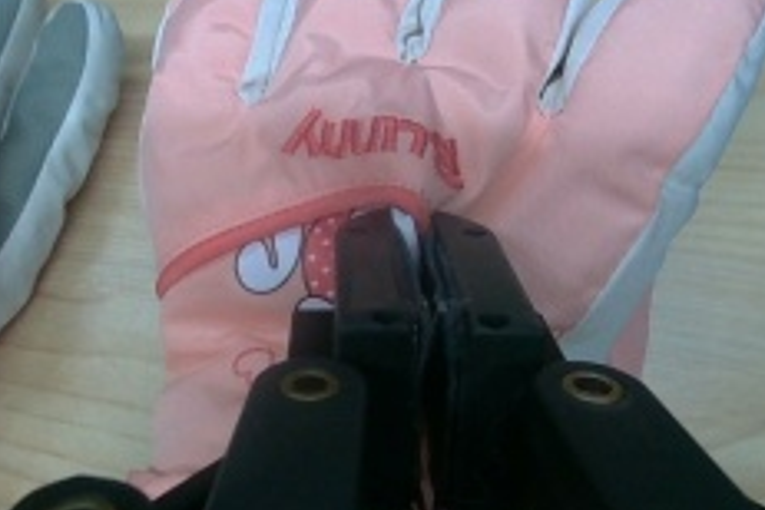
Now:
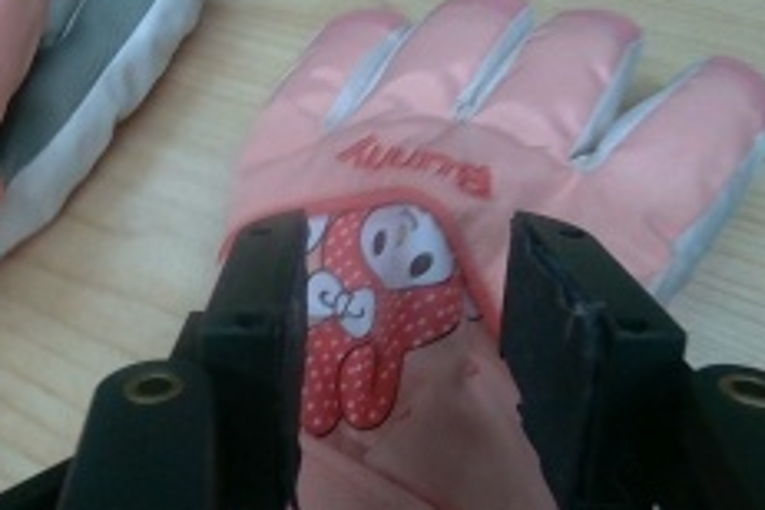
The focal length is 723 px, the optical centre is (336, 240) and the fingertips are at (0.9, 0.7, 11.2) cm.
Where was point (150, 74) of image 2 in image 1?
[86, 153]
